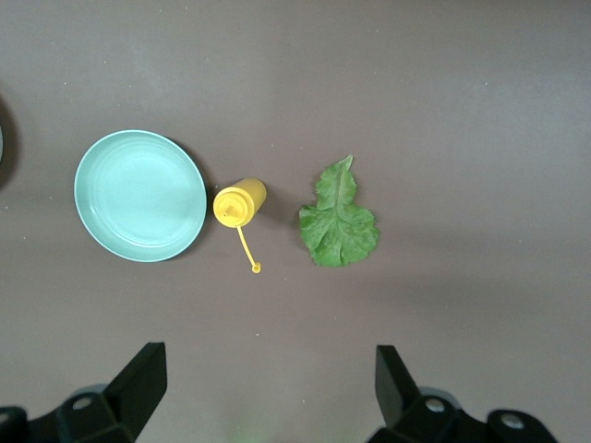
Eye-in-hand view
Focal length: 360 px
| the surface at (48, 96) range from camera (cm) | 52 |
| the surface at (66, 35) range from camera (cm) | 50 |
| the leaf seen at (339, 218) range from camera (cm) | 54 |
